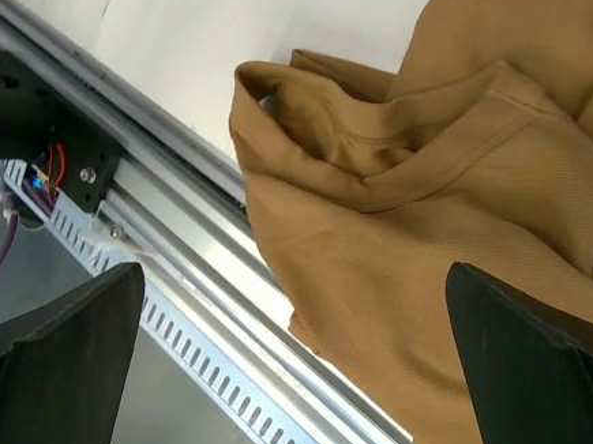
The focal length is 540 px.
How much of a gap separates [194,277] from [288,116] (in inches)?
5.90

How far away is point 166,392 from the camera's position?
0.44 m

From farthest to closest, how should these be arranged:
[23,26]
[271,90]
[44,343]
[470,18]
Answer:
[23,26]
[271,90]
[470,18]
[44,343]

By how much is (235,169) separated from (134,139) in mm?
107

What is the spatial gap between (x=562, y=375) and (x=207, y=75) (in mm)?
347

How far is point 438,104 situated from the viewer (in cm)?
28.7

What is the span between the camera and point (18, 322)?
103 millimetres

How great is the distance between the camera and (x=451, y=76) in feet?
0.93

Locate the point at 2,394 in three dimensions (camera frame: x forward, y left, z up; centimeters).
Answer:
(8.1, 4.5, -2.6)

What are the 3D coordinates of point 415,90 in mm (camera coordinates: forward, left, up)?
(294, -66, 73)

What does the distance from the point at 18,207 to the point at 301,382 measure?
34.5 cm

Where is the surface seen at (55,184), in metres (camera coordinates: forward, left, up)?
(0.478, 0.217, 0.034)

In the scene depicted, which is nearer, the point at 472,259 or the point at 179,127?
the point at 472,259

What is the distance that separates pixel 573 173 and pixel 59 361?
22.1cm

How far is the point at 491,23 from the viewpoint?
27.0 centimetres

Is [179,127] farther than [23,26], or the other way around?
[23,26]

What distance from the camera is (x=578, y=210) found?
0.23 meters

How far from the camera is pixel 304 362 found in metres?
0.37

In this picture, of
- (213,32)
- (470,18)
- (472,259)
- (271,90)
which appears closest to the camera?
(472,259)

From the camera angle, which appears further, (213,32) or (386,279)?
(213,32)

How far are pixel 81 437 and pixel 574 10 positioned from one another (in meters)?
0.28

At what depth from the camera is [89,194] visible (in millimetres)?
458

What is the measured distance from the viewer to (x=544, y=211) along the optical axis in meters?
0.24
